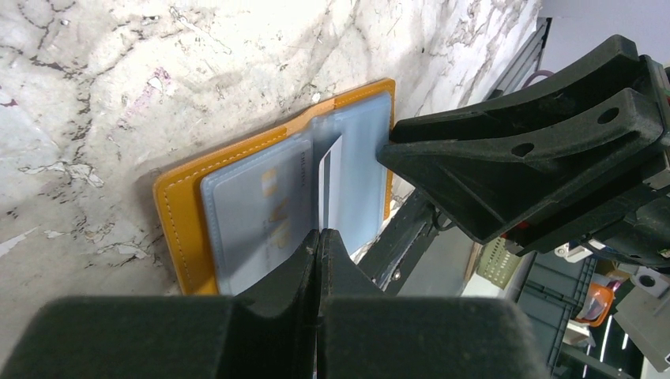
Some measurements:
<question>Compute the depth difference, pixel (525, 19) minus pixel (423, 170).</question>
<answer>Around 26 cm deeper.</answer>
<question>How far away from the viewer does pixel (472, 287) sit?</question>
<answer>Roughly 96 cm from the viewpoint.</answer>
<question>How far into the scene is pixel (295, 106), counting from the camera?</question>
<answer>16 cm or so.</answer>
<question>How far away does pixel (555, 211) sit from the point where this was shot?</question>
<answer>Estimated at 17 cm.</answer>
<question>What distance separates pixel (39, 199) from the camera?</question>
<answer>Looks like 9 cm.</answer>
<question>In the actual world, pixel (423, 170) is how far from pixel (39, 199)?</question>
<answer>Looks like 16 cm.</answer>
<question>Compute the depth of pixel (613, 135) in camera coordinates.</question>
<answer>It's roughly 12 cm from the lens.</answer>
